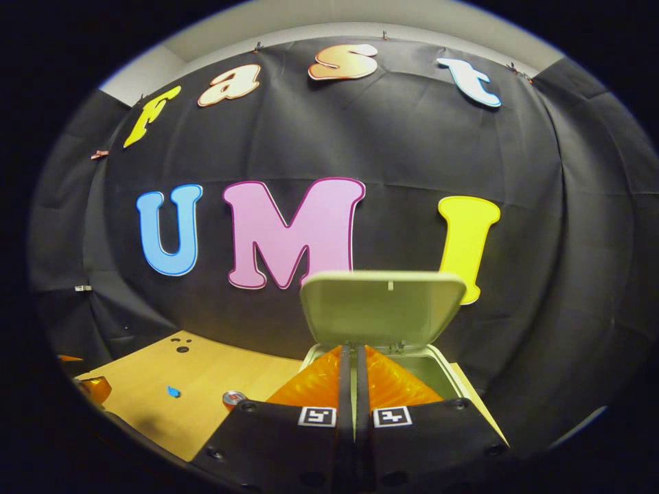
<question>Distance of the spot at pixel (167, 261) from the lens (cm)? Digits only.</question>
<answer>56.6</answer>
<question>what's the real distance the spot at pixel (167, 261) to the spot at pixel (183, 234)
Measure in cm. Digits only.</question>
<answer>13.3</answer>
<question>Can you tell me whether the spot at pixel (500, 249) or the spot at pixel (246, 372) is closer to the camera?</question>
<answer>spot at pixel (500, 249)</answer>
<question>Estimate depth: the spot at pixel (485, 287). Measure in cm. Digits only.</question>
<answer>45.8</answer>
